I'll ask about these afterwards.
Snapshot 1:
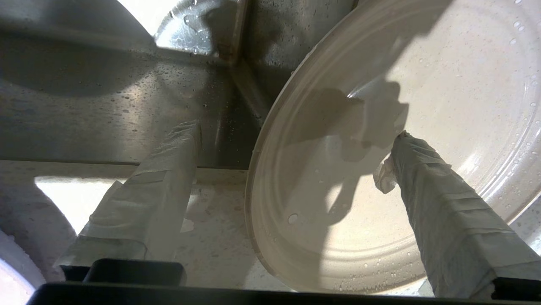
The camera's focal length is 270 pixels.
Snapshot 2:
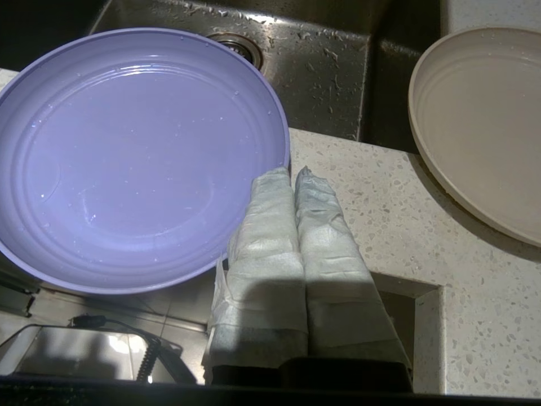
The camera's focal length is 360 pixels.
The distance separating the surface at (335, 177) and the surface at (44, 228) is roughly 7.8 inches.
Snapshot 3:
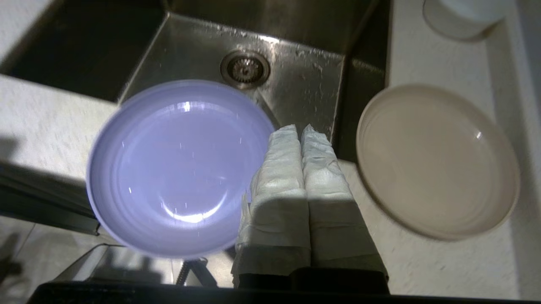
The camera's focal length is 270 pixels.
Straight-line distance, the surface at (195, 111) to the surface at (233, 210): 5.1 inches.
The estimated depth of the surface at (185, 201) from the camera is 11.7 inches.
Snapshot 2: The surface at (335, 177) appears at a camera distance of 10.4 inches.
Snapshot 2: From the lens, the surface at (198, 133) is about 10.7 inches away.
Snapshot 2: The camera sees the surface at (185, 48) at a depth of 10.8 inches.
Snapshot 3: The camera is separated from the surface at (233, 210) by 11.7 inches.
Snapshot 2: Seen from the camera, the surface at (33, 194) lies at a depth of 9.2 inches.
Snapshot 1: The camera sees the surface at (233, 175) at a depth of 6.2 inches.
